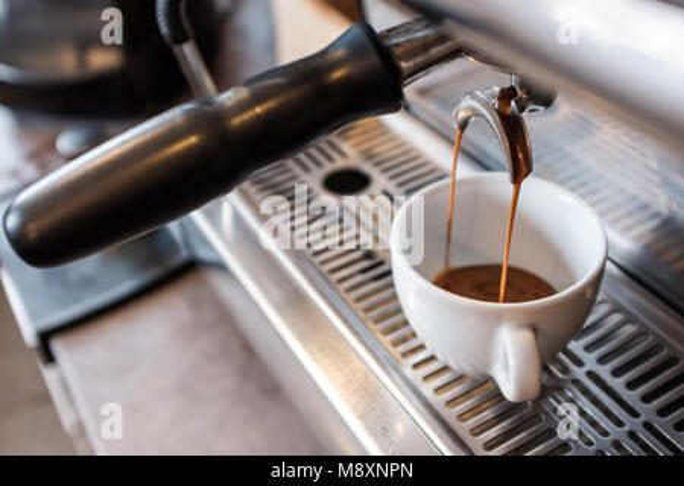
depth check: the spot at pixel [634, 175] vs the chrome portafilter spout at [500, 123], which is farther the spot at pixel [634, 175]
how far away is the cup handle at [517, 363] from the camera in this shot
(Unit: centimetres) 40.5 centimetres
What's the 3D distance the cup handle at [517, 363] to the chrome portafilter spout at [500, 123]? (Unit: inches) 3.5 inches
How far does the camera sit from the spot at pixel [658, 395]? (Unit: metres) 0.454 metres
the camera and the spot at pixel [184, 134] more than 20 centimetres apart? yes
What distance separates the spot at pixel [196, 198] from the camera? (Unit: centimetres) 36.3 centimetres
